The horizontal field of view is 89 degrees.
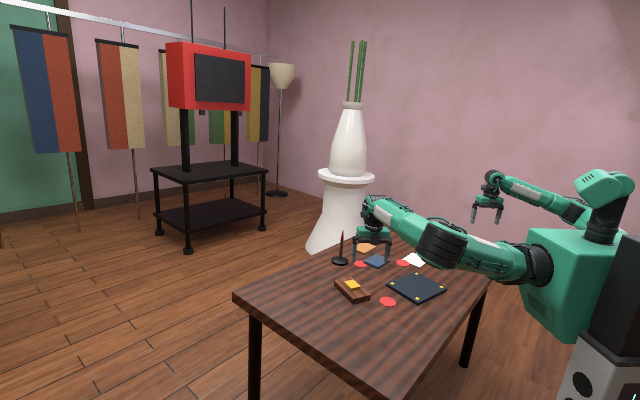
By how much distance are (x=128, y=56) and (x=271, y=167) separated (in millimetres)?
3119

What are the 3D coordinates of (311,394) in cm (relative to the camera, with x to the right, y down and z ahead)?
(-4.7, 108.5, 183.4)

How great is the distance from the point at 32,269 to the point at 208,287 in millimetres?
1542

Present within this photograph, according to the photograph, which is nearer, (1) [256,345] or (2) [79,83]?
(1) [256,345]

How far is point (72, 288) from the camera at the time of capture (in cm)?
260.9

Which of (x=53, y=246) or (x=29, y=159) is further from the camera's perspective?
(x=29, y=159)

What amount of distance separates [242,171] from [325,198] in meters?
0.978

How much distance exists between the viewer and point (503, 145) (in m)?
3.664

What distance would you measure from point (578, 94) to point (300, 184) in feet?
12.948

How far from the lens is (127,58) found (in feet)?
11.278

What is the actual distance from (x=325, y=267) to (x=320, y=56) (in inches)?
167.18

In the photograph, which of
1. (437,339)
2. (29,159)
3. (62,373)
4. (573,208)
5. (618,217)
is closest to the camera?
(618,217)

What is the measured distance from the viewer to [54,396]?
5.598ft

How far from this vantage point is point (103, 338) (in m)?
2.121

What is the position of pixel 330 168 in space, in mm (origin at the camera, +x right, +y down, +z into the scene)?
(107, -321, 3346)

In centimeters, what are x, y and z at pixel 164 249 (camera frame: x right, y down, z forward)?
(-158.9, 50.6, 335.8)

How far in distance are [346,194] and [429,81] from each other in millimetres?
1938

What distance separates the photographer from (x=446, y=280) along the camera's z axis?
1.618 meters

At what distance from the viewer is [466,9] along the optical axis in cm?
366.4

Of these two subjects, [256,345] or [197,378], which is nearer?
[256,345]

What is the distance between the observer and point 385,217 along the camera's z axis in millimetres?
982

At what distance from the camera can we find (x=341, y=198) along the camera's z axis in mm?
3313

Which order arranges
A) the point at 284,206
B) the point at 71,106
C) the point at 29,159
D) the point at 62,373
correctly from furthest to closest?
the point at 284,206 > the point at 29,159 > the point at 71,106 > the point at 62,373
